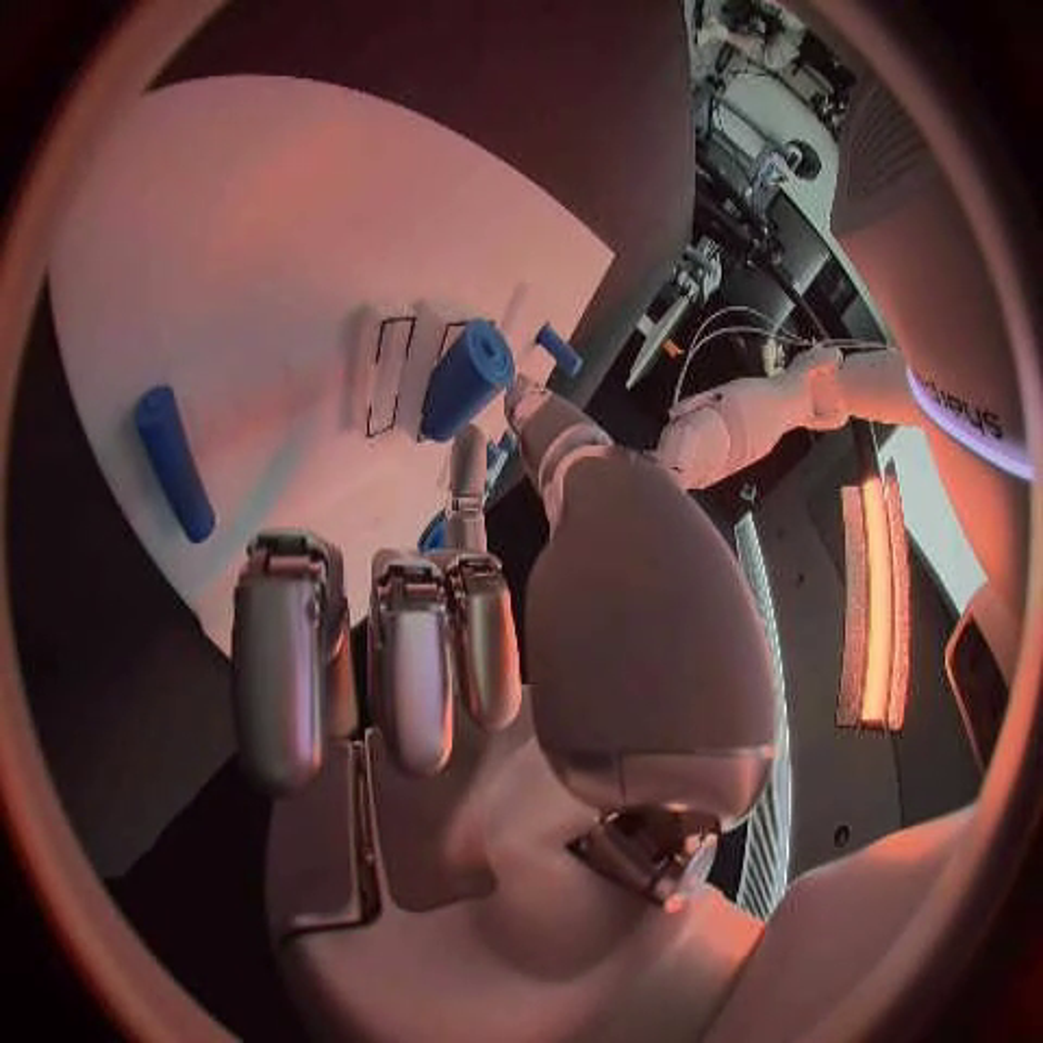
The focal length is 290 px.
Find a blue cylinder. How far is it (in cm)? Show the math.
Pixel: (479, 363)
Edges: (440, 363), (483, 406)
Apparent size = √((483 - 440)² + (406 - 363)²) = 61 px
Actual size ≈ 2.9 cm
Depth = focal length × actual size / apparent size = 290 × 2.9 / 61 = 13.8 cm
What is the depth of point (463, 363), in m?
0.13
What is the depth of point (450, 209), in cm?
9.8
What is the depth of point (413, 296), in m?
0.12
